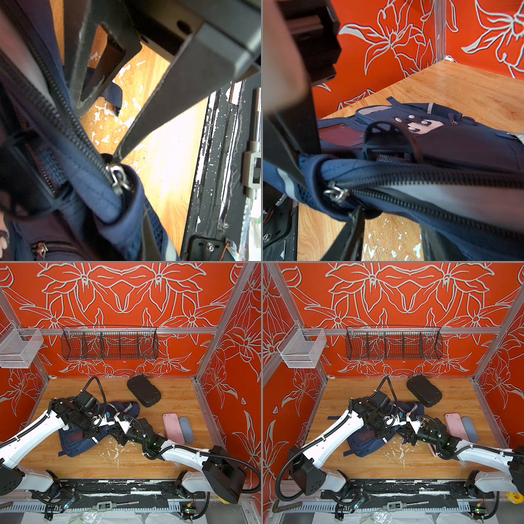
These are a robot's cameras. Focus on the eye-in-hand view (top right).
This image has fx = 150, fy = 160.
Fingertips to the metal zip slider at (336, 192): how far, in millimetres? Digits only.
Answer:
38
